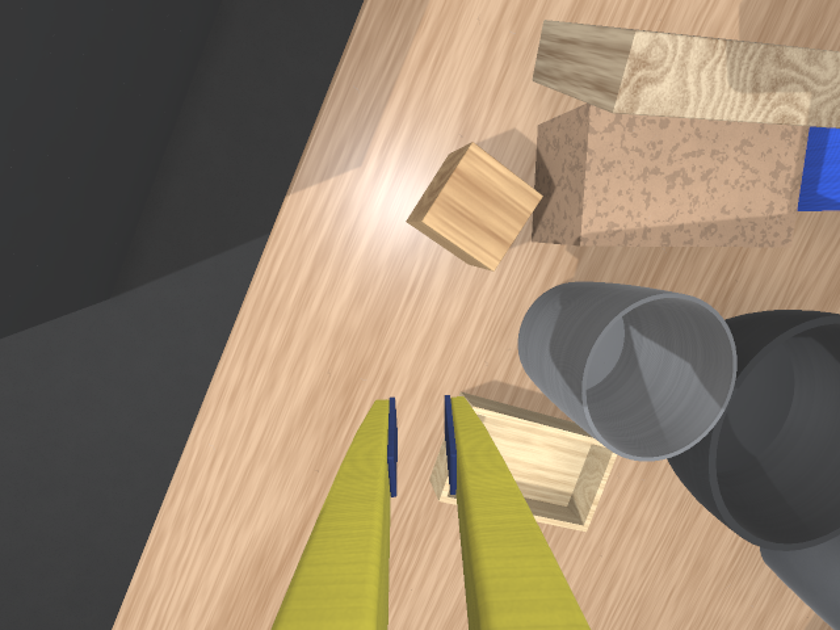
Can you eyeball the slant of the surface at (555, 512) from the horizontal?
90°.
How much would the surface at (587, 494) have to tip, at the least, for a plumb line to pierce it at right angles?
89°.
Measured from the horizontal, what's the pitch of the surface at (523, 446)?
0°.
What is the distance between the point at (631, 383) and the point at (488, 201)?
15.1 cm.
